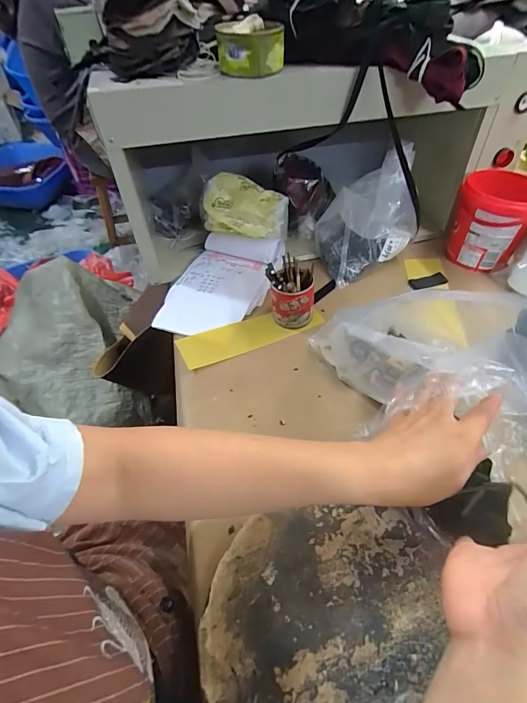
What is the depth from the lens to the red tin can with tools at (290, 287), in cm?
56.4
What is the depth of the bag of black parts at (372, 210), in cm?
64.8
